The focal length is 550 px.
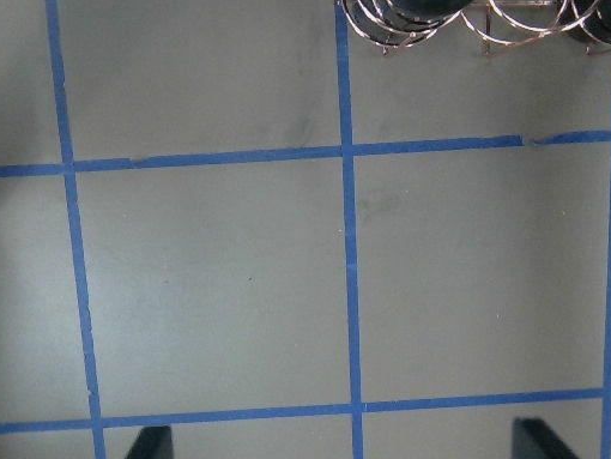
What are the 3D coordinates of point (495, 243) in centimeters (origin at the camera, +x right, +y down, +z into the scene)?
(17.1, 1.3, 50.0)

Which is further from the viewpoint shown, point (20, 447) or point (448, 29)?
point (20, 447)

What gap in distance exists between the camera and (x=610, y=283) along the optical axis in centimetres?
50.8

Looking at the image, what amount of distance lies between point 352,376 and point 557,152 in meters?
0.27

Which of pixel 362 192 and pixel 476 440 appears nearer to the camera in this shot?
pixel 362 192

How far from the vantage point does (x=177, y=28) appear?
18.30 inches

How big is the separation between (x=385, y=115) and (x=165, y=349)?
0.29 m

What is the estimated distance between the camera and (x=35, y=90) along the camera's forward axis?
0.47 metres

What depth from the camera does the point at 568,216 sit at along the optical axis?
0.50m

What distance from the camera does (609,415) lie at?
529 mm

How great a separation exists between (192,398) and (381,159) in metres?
0.28

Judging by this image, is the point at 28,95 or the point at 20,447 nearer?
the point at 28,95

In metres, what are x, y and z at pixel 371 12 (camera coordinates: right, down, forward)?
(0.044, -0.144, 0.366)

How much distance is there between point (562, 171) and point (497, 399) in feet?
0.72

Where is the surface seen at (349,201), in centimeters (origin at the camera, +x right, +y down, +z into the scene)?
(3.9, -2.4, 49.1)

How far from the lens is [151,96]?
1.554 ft

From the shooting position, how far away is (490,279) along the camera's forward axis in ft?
1.66

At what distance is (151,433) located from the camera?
138 mm

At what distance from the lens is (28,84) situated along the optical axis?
470 millimetres

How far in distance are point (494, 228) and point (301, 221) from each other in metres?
0.17

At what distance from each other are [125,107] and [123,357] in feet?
0.74
